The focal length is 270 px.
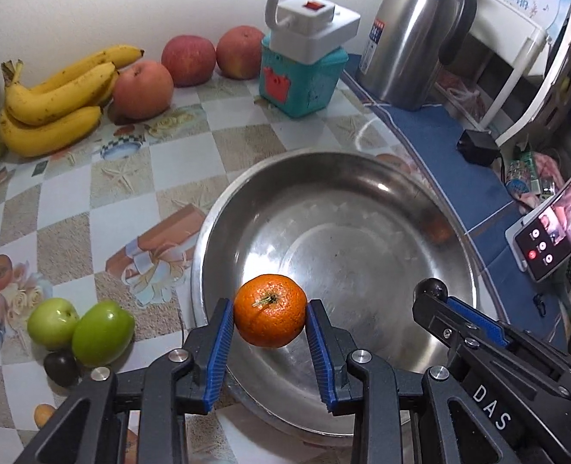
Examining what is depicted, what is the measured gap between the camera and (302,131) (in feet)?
0.93

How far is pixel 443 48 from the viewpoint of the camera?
0.737 feet

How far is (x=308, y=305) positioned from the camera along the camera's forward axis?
116mm

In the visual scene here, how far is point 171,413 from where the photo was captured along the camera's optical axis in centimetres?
4.8

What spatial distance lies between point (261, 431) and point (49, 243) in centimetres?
23.9

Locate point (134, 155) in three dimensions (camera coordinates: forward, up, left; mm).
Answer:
(229, 79, 152)

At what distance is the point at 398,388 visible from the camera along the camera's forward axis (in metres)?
0.07

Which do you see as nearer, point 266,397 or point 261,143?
point 266,397

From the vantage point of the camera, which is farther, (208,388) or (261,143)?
(261,143)

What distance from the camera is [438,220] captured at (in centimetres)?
22.4

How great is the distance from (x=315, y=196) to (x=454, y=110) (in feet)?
1.46

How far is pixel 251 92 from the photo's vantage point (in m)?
0.31

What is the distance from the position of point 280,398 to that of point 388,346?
0.10 metres

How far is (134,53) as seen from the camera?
0.779 ft

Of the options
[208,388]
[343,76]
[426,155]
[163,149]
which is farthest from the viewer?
[343,76]

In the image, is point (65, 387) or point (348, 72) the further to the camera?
point (348, 72)

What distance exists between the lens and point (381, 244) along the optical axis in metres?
0.23

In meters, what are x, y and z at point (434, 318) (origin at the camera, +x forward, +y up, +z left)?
(0.127, -0.048, -0.085)

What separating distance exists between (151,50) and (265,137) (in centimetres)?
24.6

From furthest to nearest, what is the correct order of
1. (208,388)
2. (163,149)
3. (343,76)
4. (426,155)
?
(343,76), (426,155), (163,149), (208,388)

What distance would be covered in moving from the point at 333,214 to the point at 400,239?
0.07m

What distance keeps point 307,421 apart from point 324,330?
9.0 centimetres

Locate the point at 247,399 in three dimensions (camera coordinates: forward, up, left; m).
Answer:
(0.128, -0.095, 0.020)
